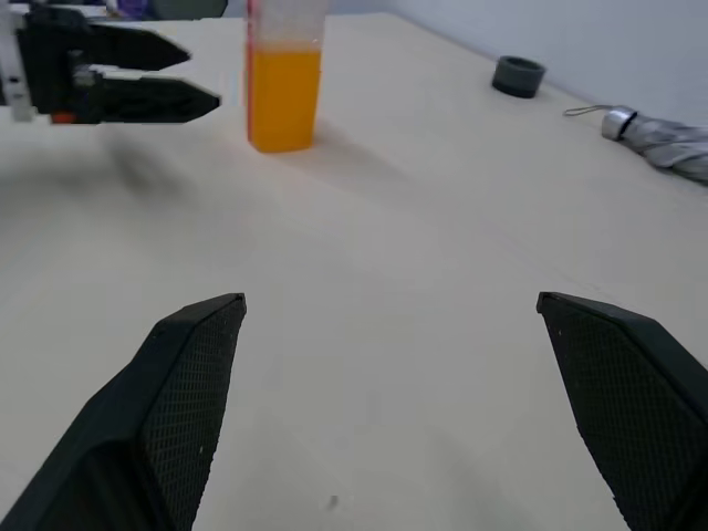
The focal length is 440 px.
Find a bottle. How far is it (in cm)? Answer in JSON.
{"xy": [285, 28], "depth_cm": 32.7}
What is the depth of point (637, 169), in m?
0.469
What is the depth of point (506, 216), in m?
0.354
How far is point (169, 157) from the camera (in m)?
0.346
